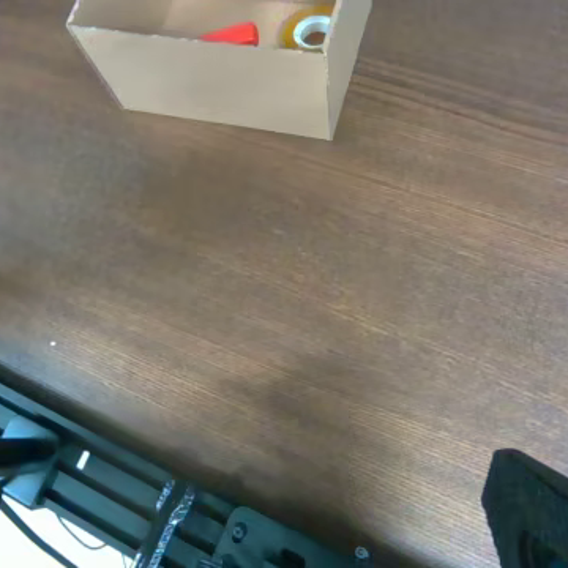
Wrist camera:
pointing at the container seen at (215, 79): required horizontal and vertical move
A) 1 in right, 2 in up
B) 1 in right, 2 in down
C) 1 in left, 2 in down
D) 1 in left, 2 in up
D

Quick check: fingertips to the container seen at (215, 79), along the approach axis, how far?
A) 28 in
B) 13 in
B

